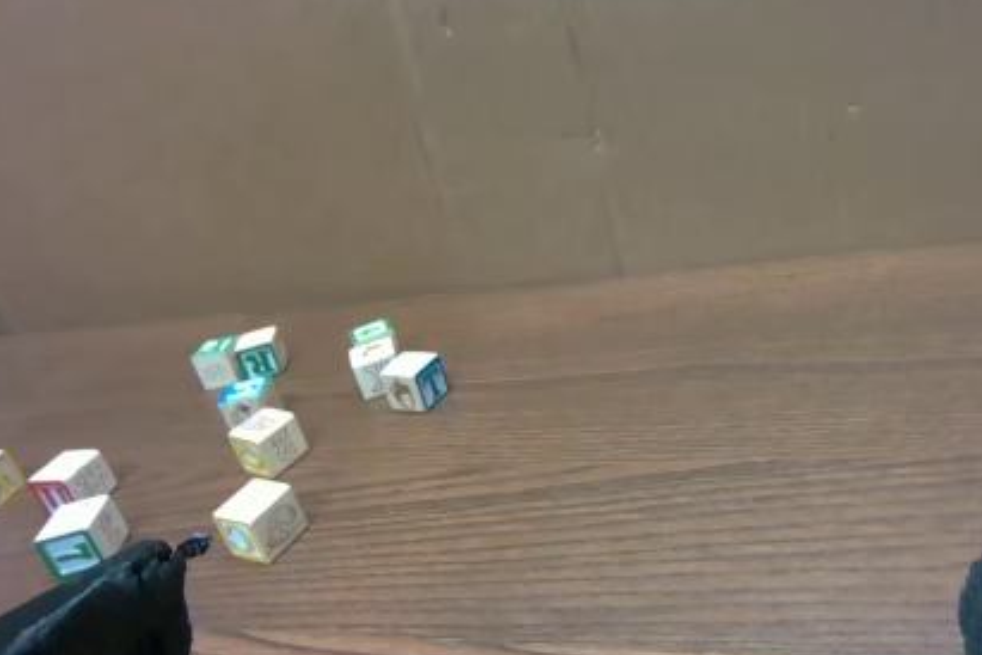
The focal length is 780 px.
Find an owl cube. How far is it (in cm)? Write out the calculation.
Pixel: (261, 519)
Edge pixels: (230, 551), (291, 490)
Apparent size = √((291 − 230)² + (551 − 490)²) = 86 px
Real size ≈ 4.3 cm
Distance from the camera = focal length × real size ÷ apparent size = 780 × 4.3 ÷ 86 = 39.0 cm
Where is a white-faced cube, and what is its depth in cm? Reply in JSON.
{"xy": [82, 534], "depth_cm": 42.1}
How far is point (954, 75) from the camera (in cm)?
52.9
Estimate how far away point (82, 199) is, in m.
0.80
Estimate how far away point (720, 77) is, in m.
0.56
